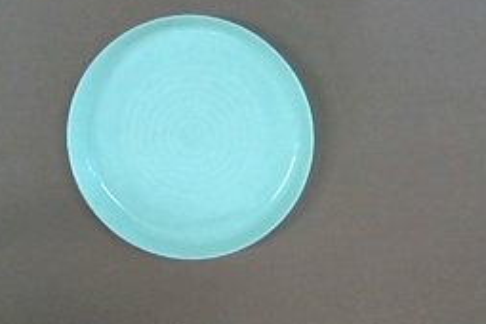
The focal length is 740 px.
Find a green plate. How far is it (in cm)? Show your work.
Pixel: (193, 138)
Opposite edges: (102, 50), (277, 225)
Span in the image = sqrt((277 - 102)^2 + (225 - 50)^2) = 247 px
Real span ≈ 18.9 cm
Distance from the camera = focal length * real span / span in the image = 740 * 18.9 / 247 = 56.6 cm
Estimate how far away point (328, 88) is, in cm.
56.3
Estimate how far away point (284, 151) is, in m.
0.567
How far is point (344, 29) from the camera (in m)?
0.556
